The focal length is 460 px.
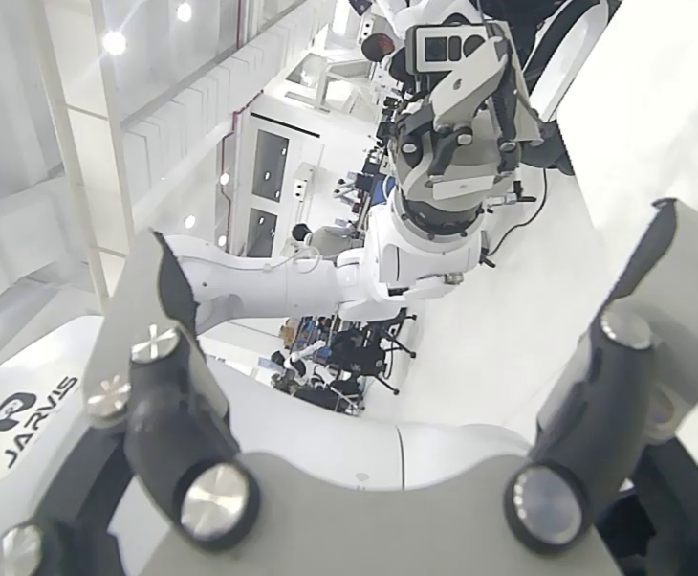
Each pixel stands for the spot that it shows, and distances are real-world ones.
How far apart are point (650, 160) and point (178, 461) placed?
40.1 centimetres

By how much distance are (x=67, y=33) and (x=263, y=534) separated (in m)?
5.059

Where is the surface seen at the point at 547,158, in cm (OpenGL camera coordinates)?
(79.8, 52.1, -155.5)

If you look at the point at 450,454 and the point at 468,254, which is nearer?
the point at 468,254

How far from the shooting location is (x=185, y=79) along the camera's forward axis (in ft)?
17.794

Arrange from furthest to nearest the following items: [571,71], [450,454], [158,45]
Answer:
[158,45] → [571,71] → [450,454]

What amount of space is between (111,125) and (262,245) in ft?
7.925

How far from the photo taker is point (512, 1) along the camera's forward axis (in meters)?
1.861

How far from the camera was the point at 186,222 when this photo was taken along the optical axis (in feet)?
20.183

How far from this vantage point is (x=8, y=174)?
4.561 m

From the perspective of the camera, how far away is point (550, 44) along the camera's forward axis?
1466 mm

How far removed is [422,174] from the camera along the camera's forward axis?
0.803ft

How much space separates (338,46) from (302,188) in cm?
199.7

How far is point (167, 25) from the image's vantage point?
15.697 feet

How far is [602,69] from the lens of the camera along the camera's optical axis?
43.7cm

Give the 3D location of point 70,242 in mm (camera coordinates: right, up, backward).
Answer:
(-3356, 650, -5657)

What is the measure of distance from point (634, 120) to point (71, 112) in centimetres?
537.0

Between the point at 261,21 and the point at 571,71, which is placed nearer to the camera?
the point at 571,71

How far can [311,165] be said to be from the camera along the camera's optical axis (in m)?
5.597

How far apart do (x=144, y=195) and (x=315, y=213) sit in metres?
2.127

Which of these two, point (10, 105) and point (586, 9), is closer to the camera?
point (586, 9)

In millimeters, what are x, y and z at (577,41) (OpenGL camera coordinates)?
(803, 858, -1280)

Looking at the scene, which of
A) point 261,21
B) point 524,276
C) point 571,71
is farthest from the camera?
point 261,21
